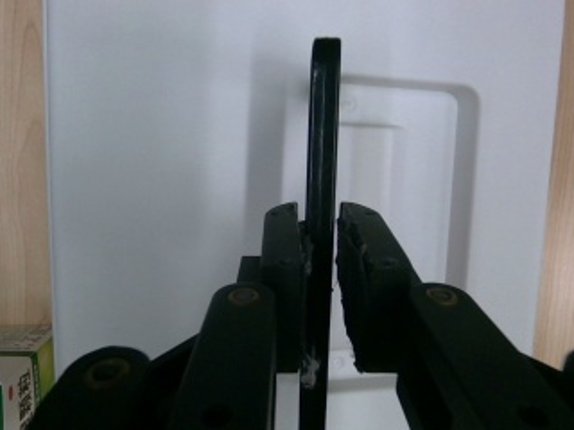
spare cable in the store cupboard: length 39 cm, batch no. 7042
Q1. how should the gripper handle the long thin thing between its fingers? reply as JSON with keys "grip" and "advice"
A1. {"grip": "close both fingers evenly on its two long sides", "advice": "use light force and keep it from twisting or tilting as you move"}

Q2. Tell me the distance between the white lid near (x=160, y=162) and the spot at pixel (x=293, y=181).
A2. about 5.0 centimetres

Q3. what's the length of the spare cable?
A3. 39 cm

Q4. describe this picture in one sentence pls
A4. Two black gripper fingers sit either side of a long, narrow, glossy black object above a white moulded plastic panel, with pale wood at the edges and part of a green and white box at the lower left.

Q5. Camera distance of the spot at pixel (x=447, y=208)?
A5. about 16.7 centimetres

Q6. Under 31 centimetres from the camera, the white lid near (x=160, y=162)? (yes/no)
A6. yes

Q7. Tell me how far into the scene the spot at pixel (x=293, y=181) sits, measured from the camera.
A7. about 14.9 centimetres

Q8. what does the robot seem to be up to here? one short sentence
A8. It seems to be gripping or about to grip a long, thin black object over a white plastic surface.

